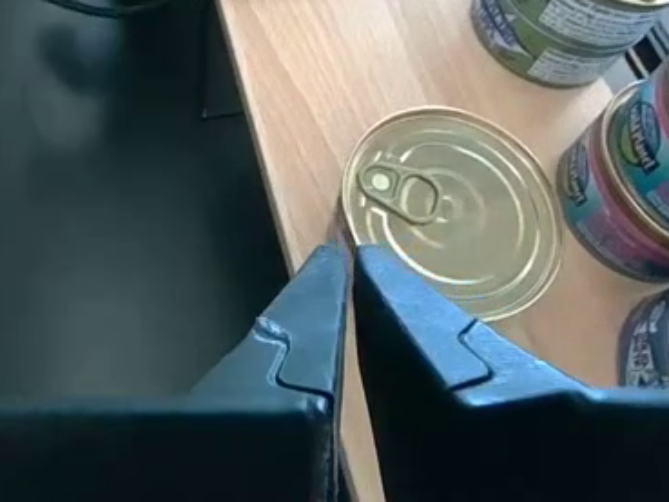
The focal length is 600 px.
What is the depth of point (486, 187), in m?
0.234
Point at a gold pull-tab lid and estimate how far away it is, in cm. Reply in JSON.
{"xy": [385, 178], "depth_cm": 22.6}
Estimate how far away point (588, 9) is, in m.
0.270
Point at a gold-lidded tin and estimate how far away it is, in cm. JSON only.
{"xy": [448, 200], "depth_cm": 22.9}
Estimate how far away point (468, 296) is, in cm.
21.0
